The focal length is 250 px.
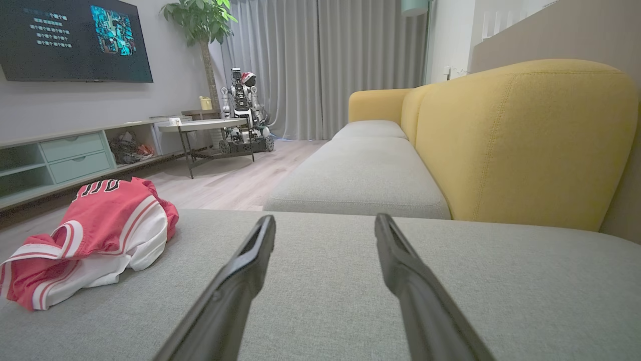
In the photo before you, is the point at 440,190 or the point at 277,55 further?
the point at 277,55

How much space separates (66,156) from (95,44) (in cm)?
111.2

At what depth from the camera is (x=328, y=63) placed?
3.603 metres

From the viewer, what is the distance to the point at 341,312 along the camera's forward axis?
282 millimetres

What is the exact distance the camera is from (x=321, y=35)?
11.482 feet

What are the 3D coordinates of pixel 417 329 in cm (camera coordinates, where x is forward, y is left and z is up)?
(6.4, -2.6, -3.4)

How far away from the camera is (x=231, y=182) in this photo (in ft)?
6.800

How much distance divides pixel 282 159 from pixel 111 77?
175.2 cm

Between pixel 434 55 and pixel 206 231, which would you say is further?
pixel 434 55

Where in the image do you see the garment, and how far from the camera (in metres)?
(94,231), 0.355 metres

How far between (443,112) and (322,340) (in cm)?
92.3

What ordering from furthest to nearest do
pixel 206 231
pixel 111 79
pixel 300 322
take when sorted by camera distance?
pixel 111 79 > pixel 206 231 > pixel 300 322

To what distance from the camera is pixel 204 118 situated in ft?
9.879

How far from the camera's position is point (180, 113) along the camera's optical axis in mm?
3075

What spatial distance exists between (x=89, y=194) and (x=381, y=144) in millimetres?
1187

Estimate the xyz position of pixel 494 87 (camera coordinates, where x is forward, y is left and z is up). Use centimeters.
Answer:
(54.5, -39.1, 25.5)

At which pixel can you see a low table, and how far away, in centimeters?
(206, 125), 218.8 centimeters

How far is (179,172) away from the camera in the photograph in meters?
2.434

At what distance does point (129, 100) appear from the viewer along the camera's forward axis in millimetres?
2467
